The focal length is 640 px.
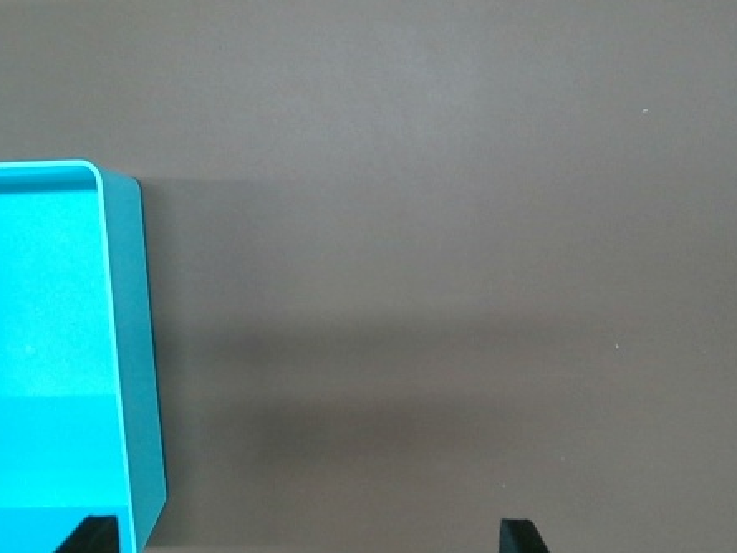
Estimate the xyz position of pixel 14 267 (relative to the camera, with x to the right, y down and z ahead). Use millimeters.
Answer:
(-303, -8, 539)

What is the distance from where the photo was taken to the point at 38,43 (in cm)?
52.2

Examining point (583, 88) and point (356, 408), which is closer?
point (583, 88)

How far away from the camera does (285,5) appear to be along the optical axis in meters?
0.517

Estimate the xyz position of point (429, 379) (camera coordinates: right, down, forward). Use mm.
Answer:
(53, 90, 560)

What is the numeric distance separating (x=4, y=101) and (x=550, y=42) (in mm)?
453

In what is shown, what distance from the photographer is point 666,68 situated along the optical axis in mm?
523

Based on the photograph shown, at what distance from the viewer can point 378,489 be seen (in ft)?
1.885

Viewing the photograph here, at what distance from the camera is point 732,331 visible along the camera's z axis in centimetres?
55.3

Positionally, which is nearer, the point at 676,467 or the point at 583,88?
the point at 583,88

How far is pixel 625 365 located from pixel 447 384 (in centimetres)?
15.4

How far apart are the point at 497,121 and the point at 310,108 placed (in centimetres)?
15.4

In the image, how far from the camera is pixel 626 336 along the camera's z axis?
0.554 meters

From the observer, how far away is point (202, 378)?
0.560 meters

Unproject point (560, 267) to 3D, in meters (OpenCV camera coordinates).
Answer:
(0.162, -0.007, 0.546)

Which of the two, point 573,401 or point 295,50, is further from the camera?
point 573,401

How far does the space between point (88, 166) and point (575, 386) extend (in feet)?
1.398

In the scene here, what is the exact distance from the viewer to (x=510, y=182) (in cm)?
53.6

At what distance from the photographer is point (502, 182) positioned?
1.759 ft

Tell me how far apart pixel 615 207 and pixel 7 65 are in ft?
1.702

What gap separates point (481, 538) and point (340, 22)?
0.465 m
